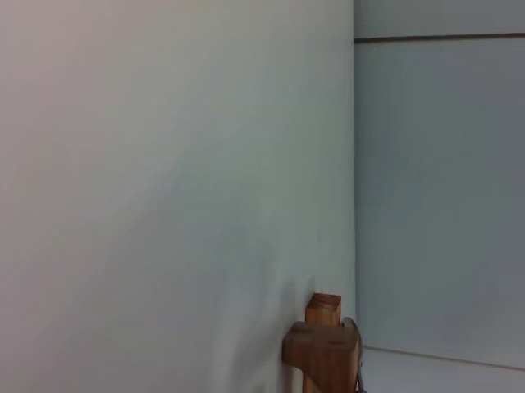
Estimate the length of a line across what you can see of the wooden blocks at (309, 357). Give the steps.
Real span ~ 3.0 cm
Endpoints: (282, 354), (353, 362)
Span in pixels = sqrt((353 - 282)**2 + (362 - 354)**2) = 71 px
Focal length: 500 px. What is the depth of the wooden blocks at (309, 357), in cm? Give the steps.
Depth = focal length * real span / span in pixels = 500 * 3.0 / 71 = 21.1 cm
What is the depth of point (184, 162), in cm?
11.4
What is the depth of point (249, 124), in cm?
16.1
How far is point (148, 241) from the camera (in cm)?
10.0
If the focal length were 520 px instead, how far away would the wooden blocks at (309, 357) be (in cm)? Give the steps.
Depth = focal length * real span / span in pixels = 520 * 3.0 / 71 = 22.0 cm
